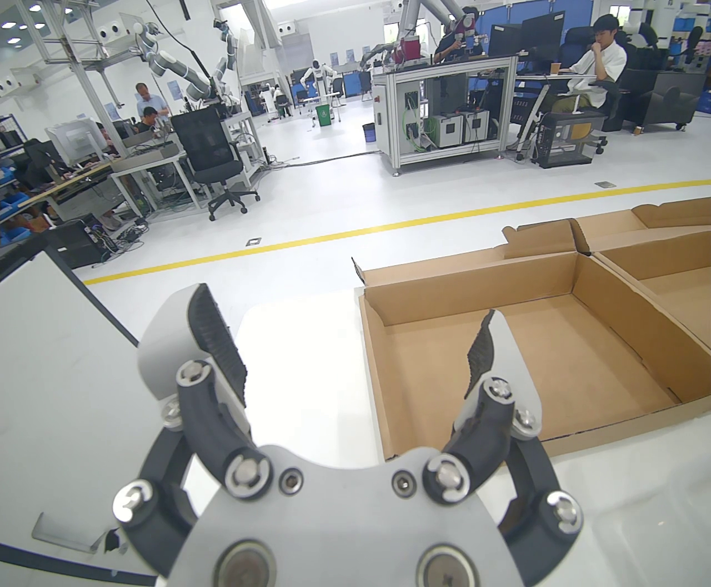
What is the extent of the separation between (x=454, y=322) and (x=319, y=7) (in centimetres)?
668.0

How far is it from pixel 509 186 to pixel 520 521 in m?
2.788

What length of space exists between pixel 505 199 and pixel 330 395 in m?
2.362

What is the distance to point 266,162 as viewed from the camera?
12.790ft

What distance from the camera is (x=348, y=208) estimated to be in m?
2.438

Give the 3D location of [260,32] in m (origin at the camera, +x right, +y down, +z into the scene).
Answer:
(-1.379, -4.212, 3.953)

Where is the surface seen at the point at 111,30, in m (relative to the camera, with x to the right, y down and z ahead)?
(-2.842, -3.216, 2.763)

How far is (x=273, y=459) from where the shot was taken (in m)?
0.064

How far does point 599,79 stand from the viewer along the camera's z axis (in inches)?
85.16

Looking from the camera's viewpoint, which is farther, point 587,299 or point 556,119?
point 556,119

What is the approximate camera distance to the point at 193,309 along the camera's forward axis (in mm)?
98

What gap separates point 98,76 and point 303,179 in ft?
10.177

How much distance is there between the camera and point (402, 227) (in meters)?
2.026

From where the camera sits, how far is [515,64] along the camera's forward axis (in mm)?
2250

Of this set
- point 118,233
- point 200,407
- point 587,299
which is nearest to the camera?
point 200,407

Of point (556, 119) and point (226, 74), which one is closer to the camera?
point (556, 119)

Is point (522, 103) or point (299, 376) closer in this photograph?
point (299, 376)

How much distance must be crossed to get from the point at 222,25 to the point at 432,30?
2.810m

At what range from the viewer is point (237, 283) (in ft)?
6.057

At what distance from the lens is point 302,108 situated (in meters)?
5.854

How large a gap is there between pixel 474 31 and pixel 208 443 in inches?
146.86

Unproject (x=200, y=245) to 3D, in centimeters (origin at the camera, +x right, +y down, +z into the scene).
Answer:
(-134.3, -47.0, 241.1)

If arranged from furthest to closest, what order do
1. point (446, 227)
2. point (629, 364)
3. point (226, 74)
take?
point (226, 74), point (446, 227), point (629, 364)
